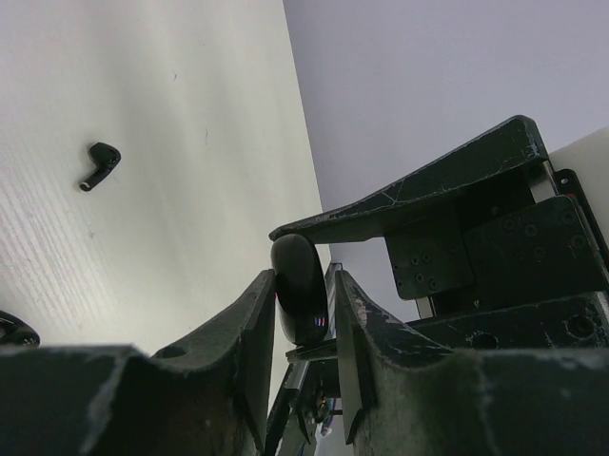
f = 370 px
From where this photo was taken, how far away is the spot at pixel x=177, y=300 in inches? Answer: approximately 11.1 inches
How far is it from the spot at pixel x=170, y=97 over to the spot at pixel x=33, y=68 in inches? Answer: approximately 4.6 inches
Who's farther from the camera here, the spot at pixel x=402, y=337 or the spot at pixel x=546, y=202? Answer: the spot at pixel x=546, y=202
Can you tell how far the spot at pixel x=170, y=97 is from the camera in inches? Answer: approximately 11.7 inches
